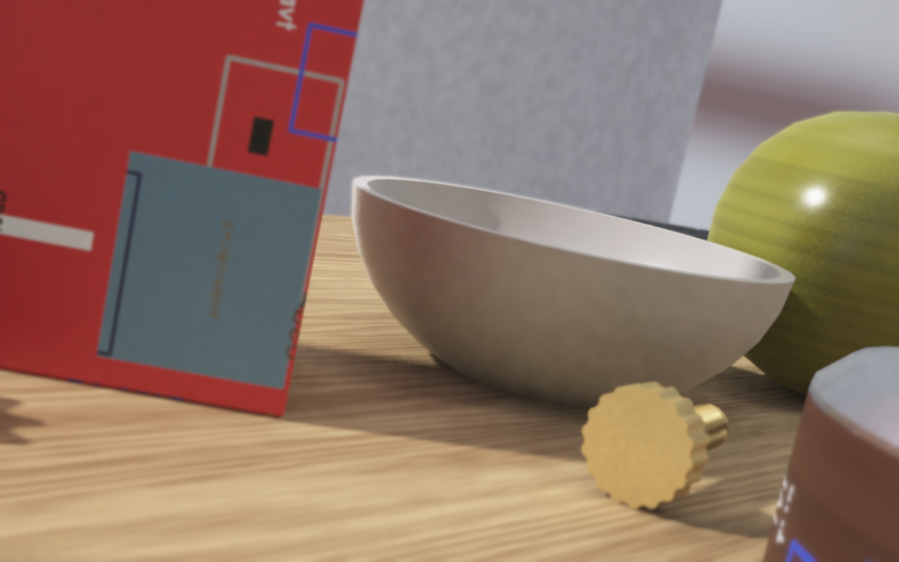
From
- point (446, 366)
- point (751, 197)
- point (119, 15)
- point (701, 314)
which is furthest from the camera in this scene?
point (751, 197)

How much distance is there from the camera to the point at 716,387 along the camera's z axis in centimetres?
29.0

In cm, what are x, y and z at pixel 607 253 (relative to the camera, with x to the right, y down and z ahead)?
(3.9, -0.7, 29.8)

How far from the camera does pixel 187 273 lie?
0.187 metres

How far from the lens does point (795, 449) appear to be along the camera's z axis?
0.496ft

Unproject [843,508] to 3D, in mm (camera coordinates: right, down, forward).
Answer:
(44, 25, 132)

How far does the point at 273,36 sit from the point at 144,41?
0.019 m

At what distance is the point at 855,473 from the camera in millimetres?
131

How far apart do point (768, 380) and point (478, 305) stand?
0.406 ft

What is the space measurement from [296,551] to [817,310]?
0.535 feet

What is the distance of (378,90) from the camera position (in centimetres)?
413.5

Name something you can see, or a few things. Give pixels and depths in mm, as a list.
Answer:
- bowl (558,294): 212 mm

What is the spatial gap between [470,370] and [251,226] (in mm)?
68

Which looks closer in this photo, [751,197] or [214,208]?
[214,208]

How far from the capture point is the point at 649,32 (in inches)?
198.35

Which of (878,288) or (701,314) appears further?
(878,288)

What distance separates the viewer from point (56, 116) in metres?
0.181

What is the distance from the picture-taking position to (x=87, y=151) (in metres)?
0.182
